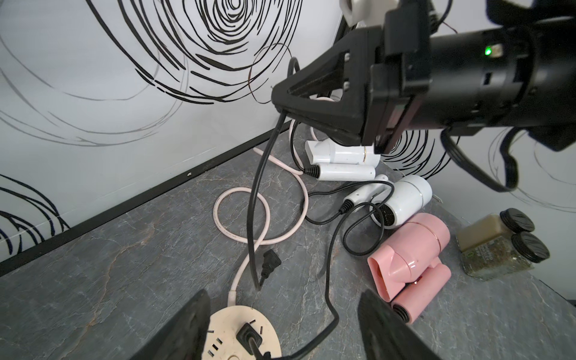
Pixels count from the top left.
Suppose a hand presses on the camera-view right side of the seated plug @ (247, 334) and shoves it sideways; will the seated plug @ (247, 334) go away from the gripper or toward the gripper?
away from the gripper
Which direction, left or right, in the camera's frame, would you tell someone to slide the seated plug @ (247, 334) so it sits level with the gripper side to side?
right
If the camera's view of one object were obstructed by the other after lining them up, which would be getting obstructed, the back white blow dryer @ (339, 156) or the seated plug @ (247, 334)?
the back white blow dryer
